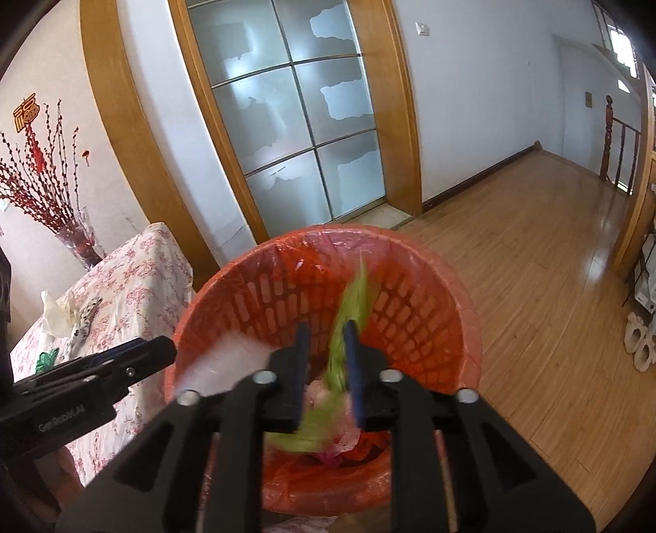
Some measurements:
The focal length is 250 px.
Does the camera see the surface at <214, 329> at a greater distance than the surface at <334, 171>?
A: No
B: Yes
-> A: No
Does the camera see the surface at <387, 202> at a greater distance than the surface at <179, 99>?
A: Yes
B: No
-> A: Yes
Does the camera see the surface at <265, 301> at a greater distance than the surface at <465, 280>?
A: No
B: Yes
-> A: No
Less than 200 cm between the lens and the surface at <377, 102>?
A: No
B: Yes
-> B: Yes
Please determine how far apart the surface at <387, 202> and the surface at <265, 301> are.
A: 882.9 cm
B: 502.5 cm
C: 285.9 cm
D: 162.7 cm
-> D: 162.7 cm
